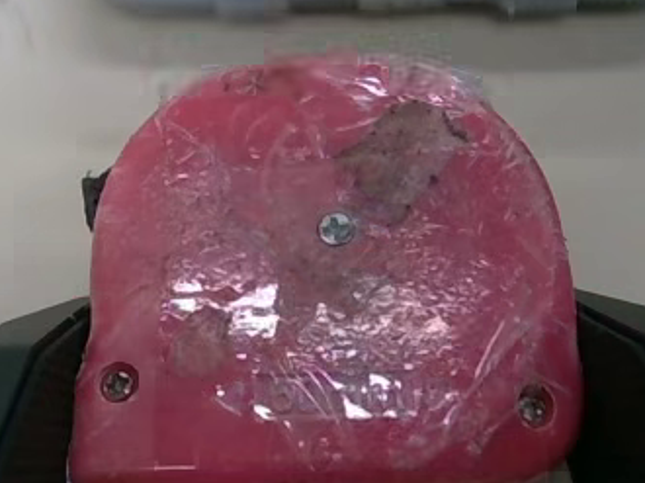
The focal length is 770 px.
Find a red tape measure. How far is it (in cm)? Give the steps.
Location: (323, 274)
Edge pixels: (90, 286), (569, 270)
Apparent size = √((569 - 90)² + (286 - 270)²) = 479 px
True size ≈ 5.5 cm
Depth = focal length · true size / apparent size = 770 · 5.5 / 479 = 8.8 cm
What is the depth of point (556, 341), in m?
0.08
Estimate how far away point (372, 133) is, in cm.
9.5
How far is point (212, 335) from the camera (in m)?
0.08
